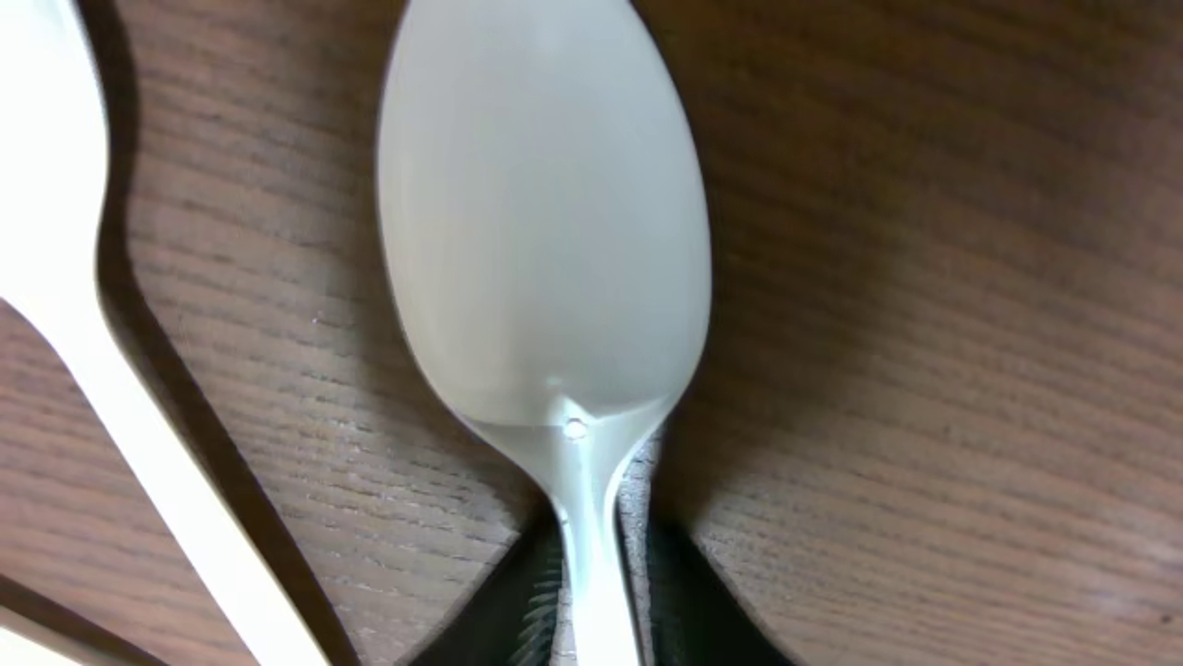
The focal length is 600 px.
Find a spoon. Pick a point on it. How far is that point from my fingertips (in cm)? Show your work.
Where the fingertips would meet: pixel (589, 547), depth ≈ 9.5 cm
Spoon: pixel (544, 202), depth ≈ 6.8 cm
Ahead = object depth − fingertip depth = 6.8 − 9.5 = -2.7 cm
Right of the fingertips ≈ -0.5 cm
Down from the fingertips ≈ -4.9 cm
Total distance = √(ahead² + right² + down²) = √((-2.7)² + (-0.5)² + (-4.9)²) = 5.6 cm
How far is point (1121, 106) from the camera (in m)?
0.065
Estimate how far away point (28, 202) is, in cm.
6.8
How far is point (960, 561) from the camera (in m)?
0.097
